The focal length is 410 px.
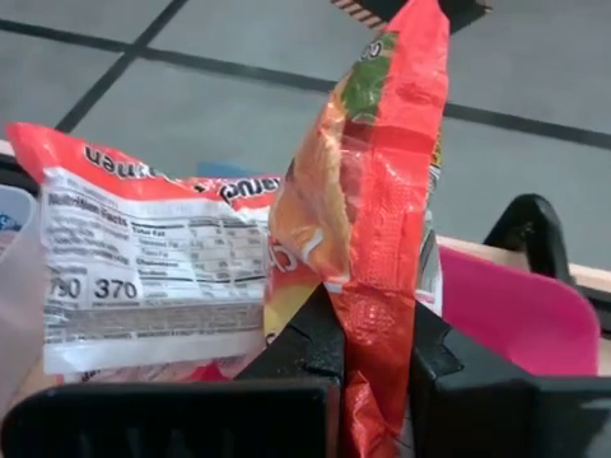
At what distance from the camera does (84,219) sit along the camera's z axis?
13.1 centimetres

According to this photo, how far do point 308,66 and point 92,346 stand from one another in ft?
5.618

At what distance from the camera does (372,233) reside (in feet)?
0.239

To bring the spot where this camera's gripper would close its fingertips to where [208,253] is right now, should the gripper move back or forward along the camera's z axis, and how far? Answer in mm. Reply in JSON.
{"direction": "forward", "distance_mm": 41}

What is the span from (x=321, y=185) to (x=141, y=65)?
1946 mm

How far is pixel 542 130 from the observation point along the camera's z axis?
1469 mm

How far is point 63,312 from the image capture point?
0.412 feet

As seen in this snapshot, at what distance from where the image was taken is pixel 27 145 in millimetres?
133

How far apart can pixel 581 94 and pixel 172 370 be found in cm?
189.7

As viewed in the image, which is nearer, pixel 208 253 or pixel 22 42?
pixel 208 253

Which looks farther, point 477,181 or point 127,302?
point 477,181

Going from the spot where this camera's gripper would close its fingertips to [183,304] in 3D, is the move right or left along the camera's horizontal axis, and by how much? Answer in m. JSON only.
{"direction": "left", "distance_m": 0.056}

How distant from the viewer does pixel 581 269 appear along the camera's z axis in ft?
0.813

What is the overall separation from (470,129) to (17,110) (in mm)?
1748

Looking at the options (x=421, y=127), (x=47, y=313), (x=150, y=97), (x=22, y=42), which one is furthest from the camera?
(x=22, y=42)

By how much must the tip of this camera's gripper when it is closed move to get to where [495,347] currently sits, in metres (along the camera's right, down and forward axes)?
(0.078, 0.040, 0.090)

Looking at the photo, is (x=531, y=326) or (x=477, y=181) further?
(x=477, y=181)

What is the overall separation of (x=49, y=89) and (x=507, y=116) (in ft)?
5.974

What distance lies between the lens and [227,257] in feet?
0.495

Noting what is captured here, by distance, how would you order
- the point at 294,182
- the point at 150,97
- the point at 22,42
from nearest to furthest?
the point at 294,182
the point at 150,97
the point at 22,42

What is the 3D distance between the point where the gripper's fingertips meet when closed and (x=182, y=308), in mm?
65

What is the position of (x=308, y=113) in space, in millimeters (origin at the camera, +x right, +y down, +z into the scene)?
(14, -430, 1552)

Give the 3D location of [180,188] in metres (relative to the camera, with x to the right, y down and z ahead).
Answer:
(-0.046, -0.015, 0.155)

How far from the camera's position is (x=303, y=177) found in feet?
0.318

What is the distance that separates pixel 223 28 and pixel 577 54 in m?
1.531

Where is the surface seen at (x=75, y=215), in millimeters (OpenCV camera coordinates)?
(-70, -4, 130)

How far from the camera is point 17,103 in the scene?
5.565 feet
